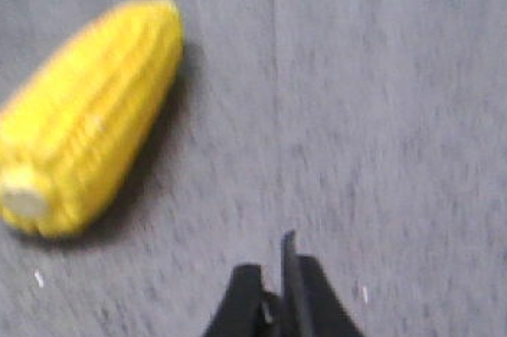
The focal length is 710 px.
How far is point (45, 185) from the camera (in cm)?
24.5
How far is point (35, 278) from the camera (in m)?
0.25
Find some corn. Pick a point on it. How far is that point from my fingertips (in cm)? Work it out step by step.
Where the fingertips would meet: at (283, 316), depth: about 11.7 cm
Corn: at (59, 146), depth: about 25.1 cm
Forward = object depth - fingertip depth = 25.1 - 11.7 = 13.4 cm
Right of the fingertips: about -7.5 cm
Down from the fingertips: about -2.3 cm
Total distance = sqrt(forward^2 + right^2 + down^2) = sqrt(13.4^2 + (-7.5)^2 + (-2.3)^2) = 15.5 cm
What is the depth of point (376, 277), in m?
0.25
